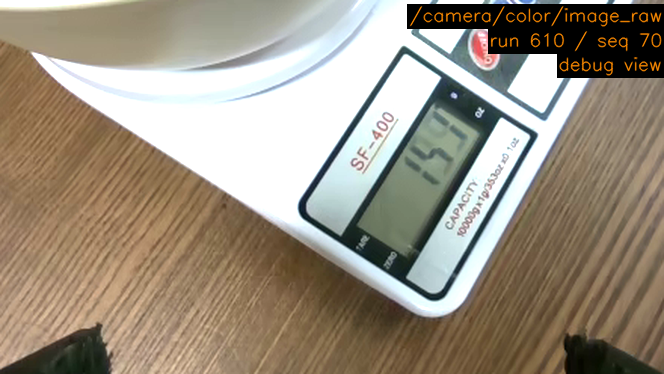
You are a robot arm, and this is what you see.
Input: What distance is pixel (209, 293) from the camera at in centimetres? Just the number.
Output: 17.6
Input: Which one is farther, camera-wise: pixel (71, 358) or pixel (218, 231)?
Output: pixel (218, 231)
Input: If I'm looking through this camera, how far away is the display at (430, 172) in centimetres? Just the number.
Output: 16.2
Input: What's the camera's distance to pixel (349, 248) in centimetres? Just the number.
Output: 15.7
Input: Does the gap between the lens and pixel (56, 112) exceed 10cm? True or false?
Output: True
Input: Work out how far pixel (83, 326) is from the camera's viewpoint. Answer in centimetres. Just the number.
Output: 17.5
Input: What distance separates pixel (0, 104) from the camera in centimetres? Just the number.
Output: 19.3
